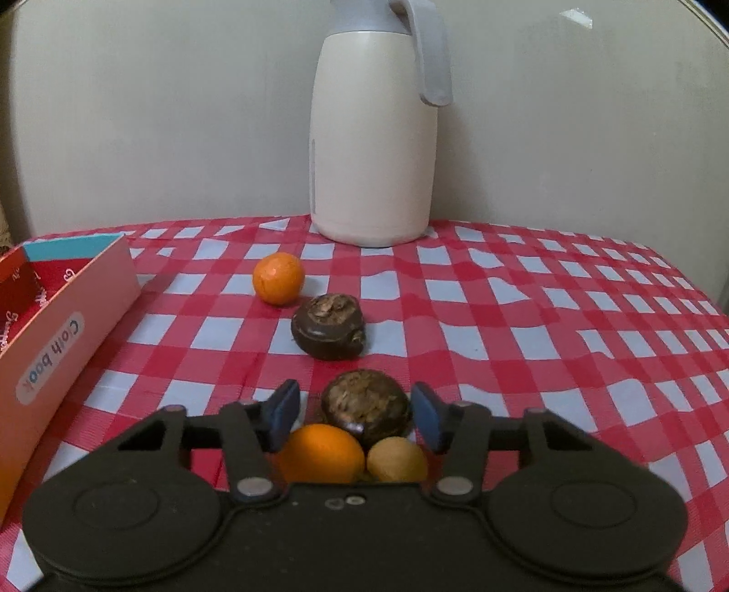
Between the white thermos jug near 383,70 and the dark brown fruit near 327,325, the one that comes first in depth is the dark brown fruit.
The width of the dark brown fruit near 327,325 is 0.042 metres.
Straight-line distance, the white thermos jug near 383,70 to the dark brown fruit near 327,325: 0.218 metres.
